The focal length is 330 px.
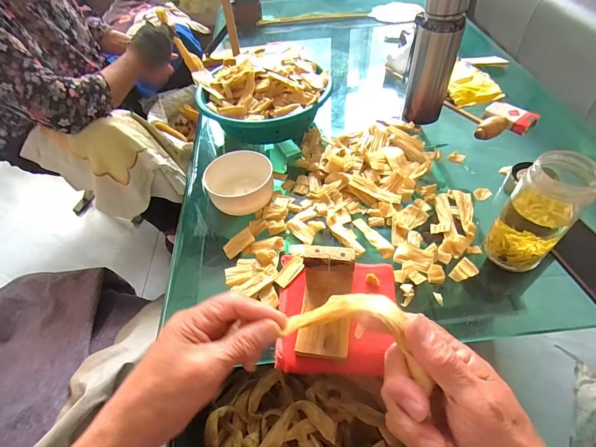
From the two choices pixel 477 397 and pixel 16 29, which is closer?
pixel 477 397

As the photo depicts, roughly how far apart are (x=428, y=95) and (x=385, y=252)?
346 mm

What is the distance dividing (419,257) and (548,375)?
575 millimetres

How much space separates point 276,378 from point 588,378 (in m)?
0.710

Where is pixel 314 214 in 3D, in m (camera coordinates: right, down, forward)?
(0.027, -0.014, 0.528)

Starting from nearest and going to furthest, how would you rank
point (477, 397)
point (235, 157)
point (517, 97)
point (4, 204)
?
point (477, 397)
point (235, 157)
point (517, 97)
point (4, 204)

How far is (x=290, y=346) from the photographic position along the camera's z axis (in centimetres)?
38.5

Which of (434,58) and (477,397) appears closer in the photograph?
(477,397)

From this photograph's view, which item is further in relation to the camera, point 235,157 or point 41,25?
point 41,25

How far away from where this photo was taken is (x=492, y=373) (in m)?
0.221

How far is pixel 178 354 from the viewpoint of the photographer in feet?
0.777

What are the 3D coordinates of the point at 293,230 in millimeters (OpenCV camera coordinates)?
(-6, 10, 510)

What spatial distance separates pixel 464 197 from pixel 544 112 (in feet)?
1.286

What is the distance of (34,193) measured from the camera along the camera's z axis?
120.5cm

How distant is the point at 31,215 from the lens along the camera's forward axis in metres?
1.224

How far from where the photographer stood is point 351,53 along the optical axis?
1.028 m

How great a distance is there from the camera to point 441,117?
39.67 inches

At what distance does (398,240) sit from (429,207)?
0.085 m

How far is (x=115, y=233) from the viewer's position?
1.121 m

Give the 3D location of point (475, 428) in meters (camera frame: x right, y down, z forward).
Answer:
(0.106, 0.123, 0.196)

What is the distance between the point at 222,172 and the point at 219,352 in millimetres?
356

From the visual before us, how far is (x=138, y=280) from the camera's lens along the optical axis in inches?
38.81

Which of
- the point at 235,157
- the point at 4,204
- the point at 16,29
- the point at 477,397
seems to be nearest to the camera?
the point at 477,397
